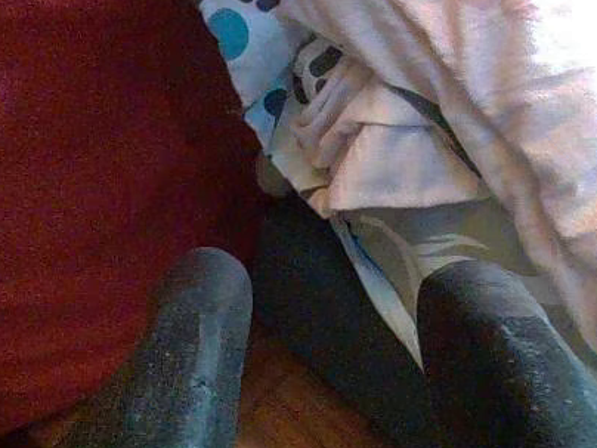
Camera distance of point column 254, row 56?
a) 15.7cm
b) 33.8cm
b
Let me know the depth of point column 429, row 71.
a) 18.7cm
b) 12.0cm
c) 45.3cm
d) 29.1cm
d
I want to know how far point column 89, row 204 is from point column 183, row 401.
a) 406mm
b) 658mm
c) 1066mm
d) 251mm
a
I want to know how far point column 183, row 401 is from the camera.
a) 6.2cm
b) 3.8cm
a
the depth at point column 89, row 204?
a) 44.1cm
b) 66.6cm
a
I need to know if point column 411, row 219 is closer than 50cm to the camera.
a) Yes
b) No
a
